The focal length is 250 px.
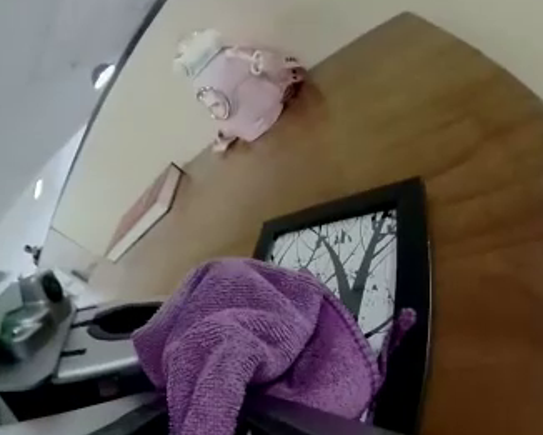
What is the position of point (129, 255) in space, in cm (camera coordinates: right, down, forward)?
(-30.2, 7.6, 47.2)

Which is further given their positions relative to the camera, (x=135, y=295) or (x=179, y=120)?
(x=179, y=120)

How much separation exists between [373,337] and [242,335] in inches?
2.33

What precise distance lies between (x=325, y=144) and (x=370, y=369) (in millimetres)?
202

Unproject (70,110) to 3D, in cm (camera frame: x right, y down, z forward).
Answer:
(-367.9, -229.3, 377.9)

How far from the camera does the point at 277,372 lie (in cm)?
8.2

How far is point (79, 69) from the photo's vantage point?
11.892 ft

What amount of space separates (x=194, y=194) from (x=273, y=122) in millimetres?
173

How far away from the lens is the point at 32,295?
0.287 feet

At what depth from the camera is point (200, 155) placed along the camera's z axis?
55.6 cm

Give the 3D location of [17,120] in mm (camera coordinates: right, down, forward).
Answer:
(-4060, -1918, 2813)

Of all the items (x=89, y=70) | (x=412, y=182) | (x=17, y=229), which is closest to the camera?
(x=412, y=182)

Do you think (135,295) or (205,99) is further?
(205,99)

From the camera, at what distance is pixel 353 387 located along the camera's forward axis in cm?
9.2

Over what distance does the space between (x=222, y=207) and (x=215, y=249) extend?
0.071m

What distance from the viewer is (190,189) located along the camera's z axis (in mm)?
449

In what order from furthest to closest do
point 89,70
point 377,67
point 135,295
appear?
point 89,70
point 135,295
point 377,67

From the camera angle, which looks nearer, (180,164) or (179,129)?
(179,129)

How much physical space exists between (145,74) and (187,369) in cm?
55.9

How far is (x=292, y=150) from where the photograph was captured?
0.284 meters

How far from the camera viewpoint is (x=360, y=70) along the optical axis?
0.304m

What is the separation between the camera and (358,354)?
0.096 meters

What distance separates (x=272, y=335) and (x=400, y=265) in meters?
0.069
